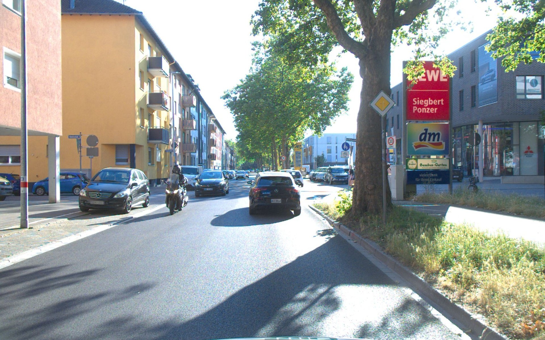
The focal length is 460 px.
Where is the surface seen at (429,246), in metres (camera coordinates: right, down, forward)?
(2.22, 1.11, 6.68)

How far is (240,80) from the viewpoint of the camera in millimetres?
53227

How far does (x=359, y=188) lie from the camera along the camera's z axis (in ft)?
40.3

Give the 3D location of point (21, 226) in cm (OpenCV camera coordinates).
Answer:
(-703, 156, 1262)

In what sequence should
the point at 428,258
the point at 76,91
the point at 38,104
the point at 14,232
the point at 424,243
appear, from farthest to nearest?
the point at 76,91 > the point at 38,104 > the point at 14,232 > the point at 424,243 > the point at 428,258

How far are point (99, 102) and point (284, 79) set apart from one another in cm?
2165

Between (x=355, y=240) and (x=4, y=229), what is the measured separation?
9147mm

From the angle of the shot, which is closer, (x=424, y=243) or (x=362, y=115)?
(x=424, y=243)

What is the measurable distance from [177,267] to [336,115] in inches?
1790

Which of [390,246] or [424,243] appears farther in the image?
[390,246]

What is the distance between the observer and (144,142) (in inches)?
1439

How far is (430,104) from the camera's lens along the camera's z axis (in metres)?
21.0

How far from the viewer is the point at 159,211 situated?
1821cm

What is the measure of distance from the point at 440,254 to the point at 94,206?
13.3 meters

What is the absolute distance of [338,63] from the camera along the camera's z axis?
20.3 meters

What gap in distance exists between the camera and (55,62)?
67.1ft

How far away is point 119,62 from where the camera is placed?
3382 cm

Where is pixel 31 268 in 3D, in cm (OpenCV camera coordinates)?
(-406, 160, 760)

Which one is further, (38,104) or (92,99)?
(92,99)

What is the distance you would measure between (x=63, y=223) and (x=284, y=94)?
37.6m

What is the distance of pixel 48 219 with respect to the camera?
14556mm

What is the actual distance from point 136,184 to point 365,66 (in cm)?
1009

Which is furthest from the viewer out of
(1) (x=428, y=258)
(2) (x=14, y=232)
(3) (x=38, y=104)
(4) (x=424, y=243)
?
(3) (x=38, y=104)
